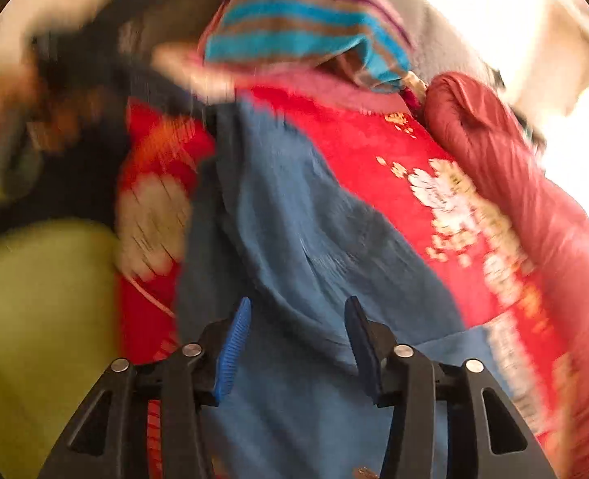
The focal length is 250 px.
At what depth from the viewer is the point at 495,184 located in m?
0.502

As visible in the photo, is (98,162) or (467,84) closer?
(98,162)

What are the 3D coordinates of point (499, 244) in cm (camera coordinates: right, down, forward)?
(39.4, 1.0, 36.5)

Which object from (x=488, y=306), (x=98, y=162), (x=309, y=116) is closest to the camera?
(x=98, y=162)

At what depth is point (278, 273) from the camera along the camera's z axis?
0.143m

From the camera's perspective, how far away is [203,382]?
0.201ft

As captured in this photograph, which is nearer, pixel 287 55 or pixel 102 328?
pixel 102 328

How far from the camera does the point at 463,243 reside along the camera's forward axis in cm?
31.7

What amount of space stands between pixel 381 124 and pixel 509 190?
1.246ft

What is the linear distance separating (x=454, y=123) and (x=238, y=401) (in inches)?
33.21

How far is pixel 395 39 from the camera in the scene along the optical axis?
1.636 ft

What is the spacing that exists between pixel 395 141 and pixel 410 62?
360 millimetres

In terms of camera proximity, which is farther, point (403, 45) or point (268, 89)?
point (403, 45)

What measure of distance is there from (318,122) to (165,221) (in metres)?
0.335

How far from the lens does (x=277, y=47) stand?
1.397 feet

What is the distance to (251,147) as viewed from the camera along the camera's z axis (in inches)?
6.30

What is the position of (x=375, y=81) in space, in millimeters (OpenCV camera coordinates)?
(215, -422, 549)

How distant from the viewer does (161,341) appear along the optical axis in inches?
5.53

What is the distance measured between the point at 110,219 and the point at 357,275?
0.224 m

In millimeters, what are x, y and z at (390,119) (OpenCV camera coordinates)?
(260, -327, 596)

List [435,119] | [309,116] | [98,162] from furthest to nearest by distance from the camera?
[435,119], [309,116], [98,162]

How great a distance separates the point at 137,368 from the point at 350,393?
0.392 feet

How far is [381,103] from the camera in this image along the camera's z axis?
604mm
